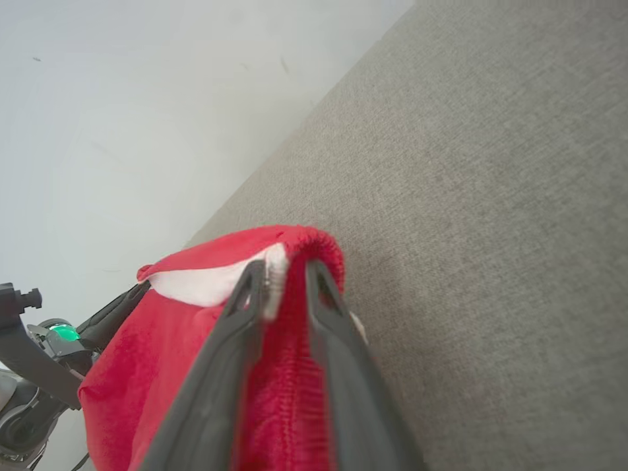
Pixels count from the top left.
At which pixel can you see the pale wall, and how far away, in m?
column 72, row 97, 0.378 metres
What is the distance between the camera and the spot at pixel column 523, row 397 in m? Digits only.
0.084
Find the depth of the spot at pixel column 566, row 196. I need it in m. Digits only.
0.095
